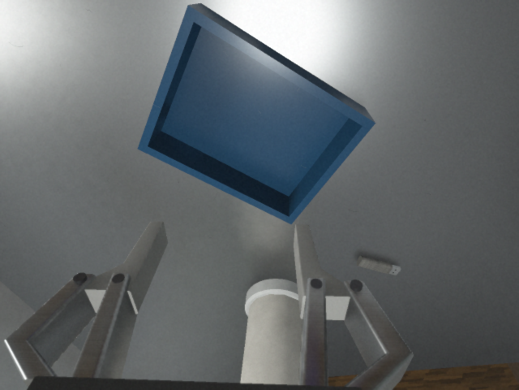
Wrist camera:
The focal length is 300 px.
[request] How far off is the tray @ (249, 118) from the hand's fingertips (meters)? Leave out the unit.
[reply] 0.154
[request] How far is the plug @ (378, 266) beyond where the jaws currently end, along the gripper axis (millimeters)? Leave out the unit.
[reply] 145
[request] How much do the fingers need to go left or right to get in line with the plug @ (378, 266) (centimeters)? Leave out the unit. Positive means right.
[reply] +15.5
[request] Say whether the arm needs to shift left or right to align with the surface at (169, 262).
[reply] left
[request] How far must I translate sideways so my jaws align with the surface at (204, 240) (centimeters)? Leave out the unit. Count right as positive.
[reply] -5.8
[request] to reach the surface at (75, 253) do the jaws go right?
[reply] No
